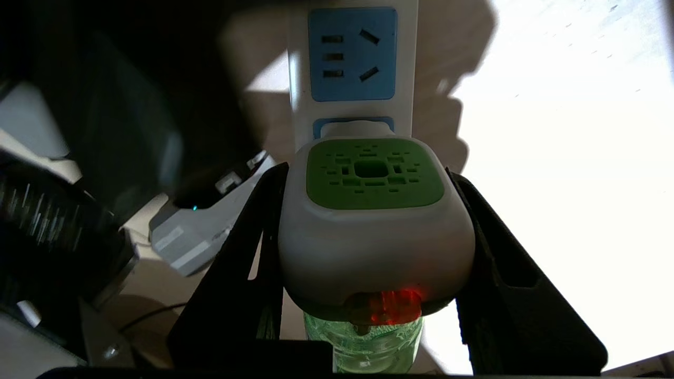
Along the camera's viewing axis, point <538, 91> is 16 cm out.
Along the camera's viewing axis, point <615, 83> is 16 cm out.
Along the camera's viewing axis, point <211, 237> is 88 cm out.
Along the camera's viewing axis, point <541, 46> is 15 cm out.
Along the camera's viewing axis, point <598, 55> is 16 cm out.
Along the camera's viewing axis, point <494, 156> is 18 cm out.
